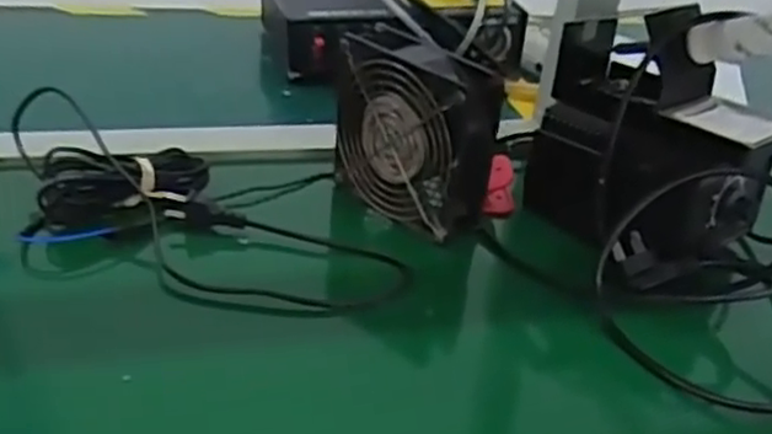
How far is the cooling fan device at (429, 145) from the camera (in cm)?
59.5
